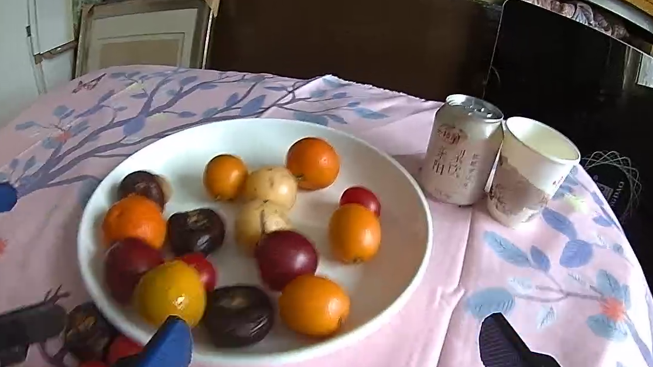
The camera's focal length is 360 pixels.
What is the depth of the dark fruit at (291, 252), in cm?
21.7
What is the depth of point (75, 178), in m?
0.297
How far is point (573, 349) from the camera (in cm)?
19.8
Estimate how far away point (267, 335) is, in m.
0.186
